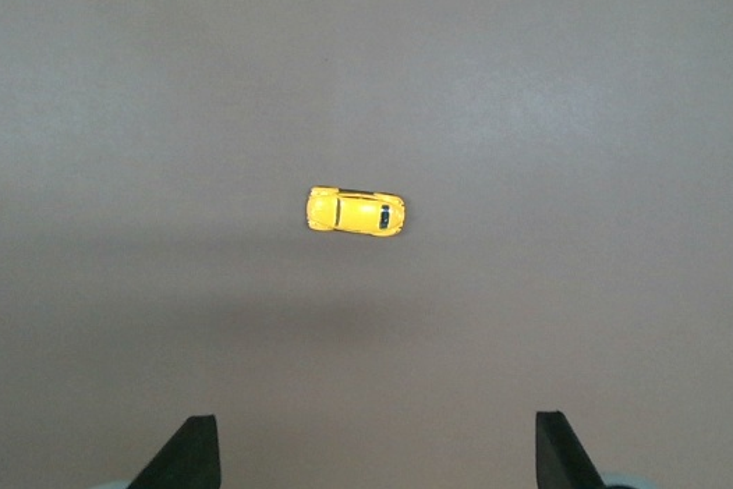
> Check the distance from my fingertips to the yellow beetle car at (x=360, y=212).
16 in
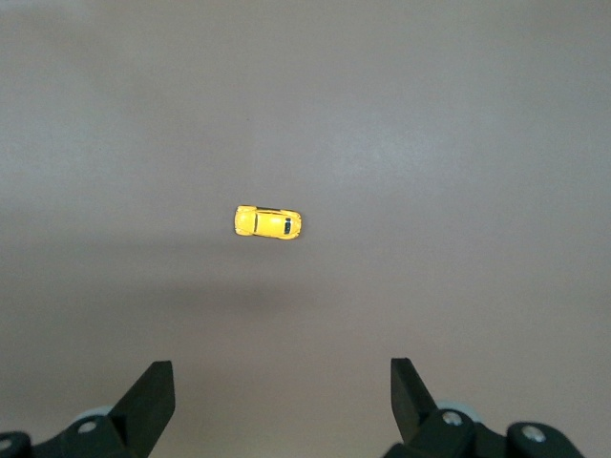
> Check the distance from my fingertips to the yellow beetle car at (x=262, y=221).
16 in
